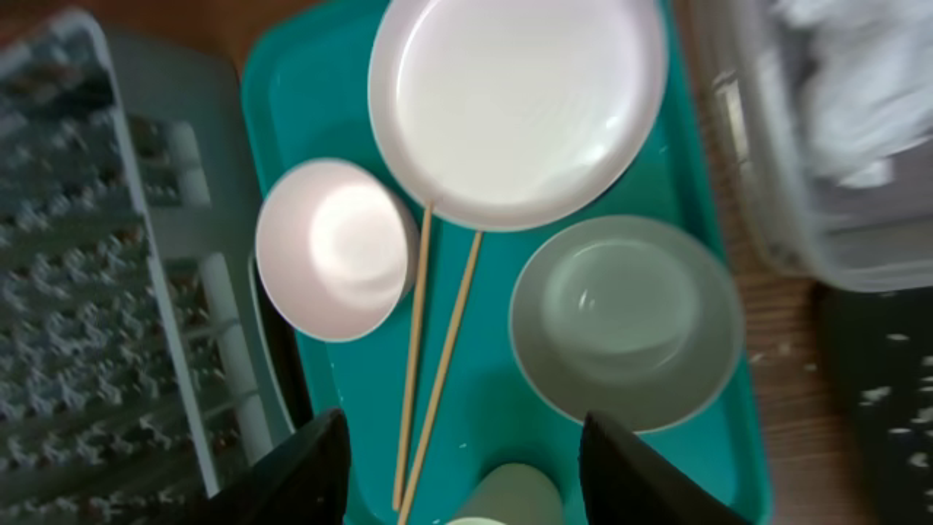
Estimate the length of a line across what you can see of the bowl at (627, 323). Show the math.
Real size ≈ 12.1 cm
Edge pixels: (512, 303), (742, 342)
Size in pixels = sqrt((742 - 512)^2 + (342 - 303)^2) = 233 px
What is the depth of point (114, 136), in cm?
41.4
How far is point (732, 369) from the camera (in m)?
0.24
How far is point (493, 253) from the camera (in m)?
0.32
